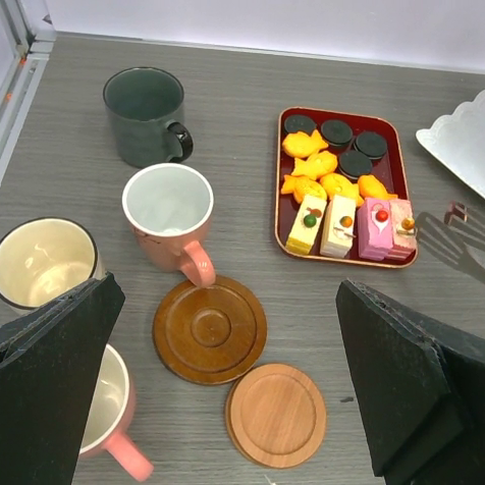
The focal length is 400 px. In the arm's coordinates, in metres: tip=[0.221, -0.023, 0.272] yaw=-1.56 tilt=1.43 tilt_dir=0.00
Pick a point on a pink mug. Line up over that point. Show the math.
Pink mug: at (168, 202)
Where the gripper would land: (206, 407)
Offset right in the picture ≈ -0.047 m
Offset up in the picture ≈ 0.189 m
Picture right, in the arm's axes = (cos(yaw), sin(yaw)) = (cos(-1.56), sin(-1.56)) = (0.011, -1.000)
Picture up, in the arm's axes = (-sin(yaw), cos(yaw)) = (1.000, 0.011)
Move = offset right × picture right + offset up × picture up = -0.047 × (0.011, -1.000) + 0.189 × (1.000, 0.011) = (0.188, 0.049) m
Target = tip + move = (0.221, -0.023) + (0.188, 0.049) = (0.409, 0.026) m
Distance to move = √(0.188² + 0.049²) = 0.194 m
Already lined up (within 0.02 m)? 0.194 ≥ 0.02, so no
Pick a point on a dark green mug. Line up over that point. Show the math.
Dark green mug: at (144, 97)
Where the gripper would land: (206, 407)
Offset right in the picture ≈ -0.089 m
Offset up in the picture ≈ 0.344 m
Picture right, in the arm's axes = (cos(yaw), sin(yaw)) = (cos(-1.56), sin(-1.56)) = (0.011, -1.000)
Picture up, in the arm's axes = (-sin(yaw), cos(yaw)) = (1.000, 0.011)
Move = offset right × picture right + offset up × picture up = -0.089 × (0.011, -1.000) + 0.344 × (1.000, 0.011) = (0.343, 0.093) m
Target = tip + move = (0.221, -0.023) + (0.343, 0.093) = (0.564, 0.070) m
Distance to move = √(0.343² + 0.093²) = 0.355 m
Already lined up (within 0.02 m)? 0.355 ≥ 0.02, so no
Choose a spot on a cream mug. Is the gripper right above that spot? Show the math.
Cream mug: at (46, 256)
Where the gripper would land: (206, 407)
Offset right in the picture ≈ -0.159 m
Offset up in the picture ≈ 0.127 m
Picture right, in the arm's axes = (cos(yaw), sin(yaw)) = (cos(-1.56), sin(-1.56)) = (0.011, -1.000)
Picture up, in the arm's axes = (-sin(yaw), cos(yaw)) = (1.000, 0.011)
Move = offset right × picture right + offset up × picture up = -0.159 × (0.011, -1.000) + 0.127 × (1.000, 0.011) = (0.125, 0.160) m
Target = tip + move = (0.221, -0.023) + (0.125, 0.160) = (0.346, 0.137) m
Distance to move = √(0.125² + 0.160²) = 0.203 m
Lined up (within 0.02 m)? 0.203 ≥ 0.02, so no
